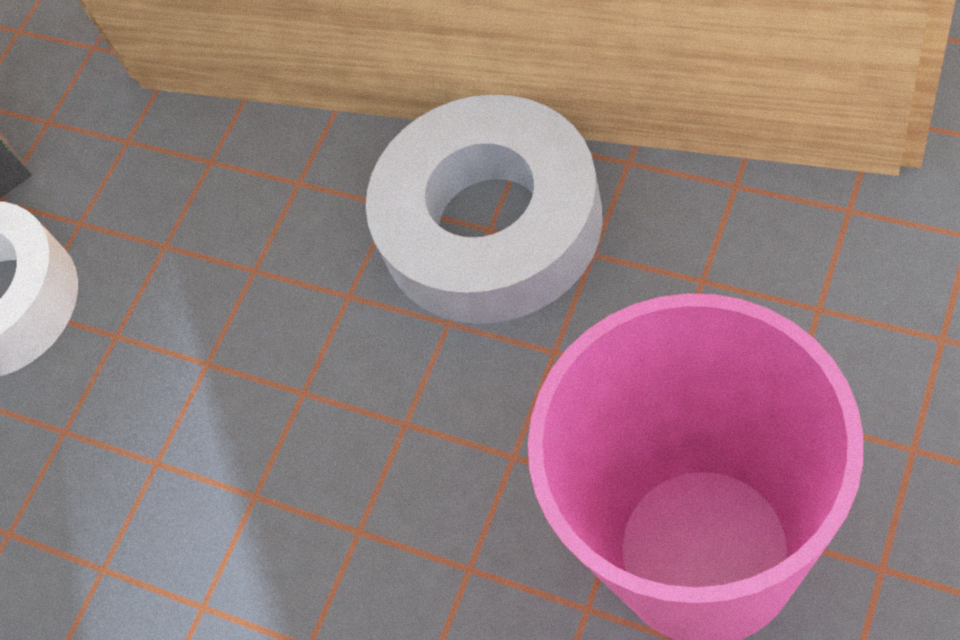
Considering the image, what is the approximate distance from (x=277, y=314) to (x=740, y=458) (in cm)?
14.5

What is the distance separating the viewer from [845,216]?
36.0cm

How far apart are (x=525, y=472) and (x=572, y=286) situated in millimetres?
58

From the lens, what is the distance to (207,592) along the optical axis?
0.344 m

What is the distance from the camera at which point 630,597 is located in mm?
260

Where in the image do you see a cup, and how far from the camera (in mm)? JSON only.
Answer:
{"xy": [697, 459], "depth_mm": 324}

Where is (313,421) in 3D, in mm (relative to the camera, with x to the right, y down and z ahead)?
(-47, 29, 362)

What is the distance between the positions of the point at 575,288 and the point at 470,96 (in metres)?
0.069

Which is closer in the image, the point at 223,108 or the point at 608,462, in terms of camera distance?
the point at 608,462

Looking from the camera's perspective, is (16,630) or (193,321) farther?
(193,321)

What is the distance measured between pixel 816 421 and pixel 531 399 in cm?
9.9

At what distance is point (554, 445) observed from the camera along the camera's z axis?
270mm

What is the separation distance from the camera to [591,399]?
283mm

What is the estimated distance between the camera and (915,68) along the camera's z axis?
321 mm

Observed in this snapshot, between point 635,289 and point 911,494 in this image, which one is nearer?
point 911,494

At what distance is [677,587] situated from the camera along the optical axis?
0.243 m

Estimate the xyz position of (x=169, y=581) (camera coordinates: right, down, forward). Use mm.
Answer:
(-85, 71, 348)

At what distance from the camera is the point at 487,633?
12.80 inches
